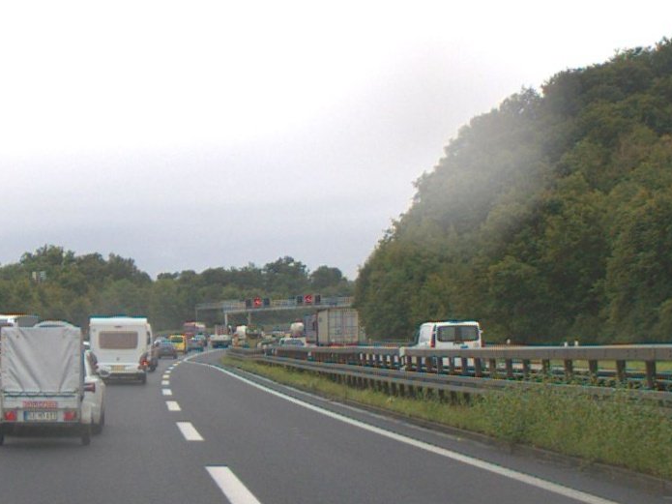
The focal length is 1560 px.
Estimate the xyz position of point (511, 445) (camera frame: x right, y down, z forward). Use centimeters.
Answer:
(277, 293, 2526)

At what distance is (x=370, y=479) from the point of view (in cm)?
1851

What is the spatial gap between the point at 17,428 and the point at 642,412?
31.1 ft

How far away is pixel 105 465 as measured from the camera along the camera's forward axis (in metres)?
19.7

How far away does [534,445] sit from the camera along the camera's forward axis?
79.6 ft

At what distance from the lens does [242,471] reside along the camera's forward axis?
19.3 metres

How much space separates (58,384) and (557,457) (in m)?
7.41

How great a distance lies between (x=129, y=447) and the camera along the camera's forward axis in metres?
23.8

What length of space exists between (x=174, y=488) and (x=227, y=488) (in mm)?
634

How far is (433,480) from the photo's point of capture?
1875 cm

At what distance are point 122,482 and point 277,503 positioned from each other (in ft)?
9.61

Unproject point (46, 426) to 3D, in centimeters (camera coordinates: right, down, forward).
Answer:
(-455, 261, 2429)

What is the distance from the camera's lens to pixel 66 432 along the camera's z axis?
925 inches

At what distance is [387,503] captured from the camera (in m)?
15.7

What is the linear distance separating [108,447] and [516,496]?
8848 millimetres

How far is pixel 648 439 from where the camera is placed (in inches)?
760

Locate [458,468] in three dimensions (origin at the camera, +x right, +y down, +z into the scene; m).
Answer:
(1.56, 2.65, 20.27)
